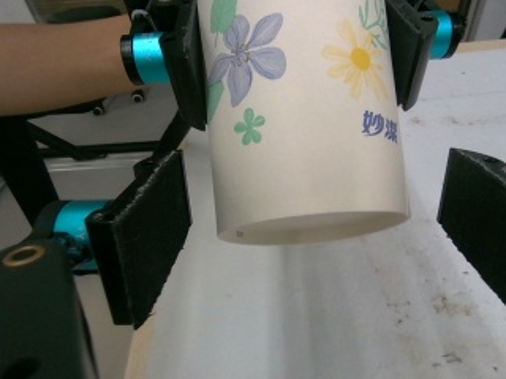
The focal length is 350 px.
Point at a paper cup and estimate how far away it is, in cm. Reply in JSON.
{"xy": [309, 187], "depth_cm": 8.5}
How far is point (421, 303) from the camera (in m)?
0.205
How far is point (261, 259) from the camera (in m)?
0.237
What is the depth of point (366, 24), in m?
0.096
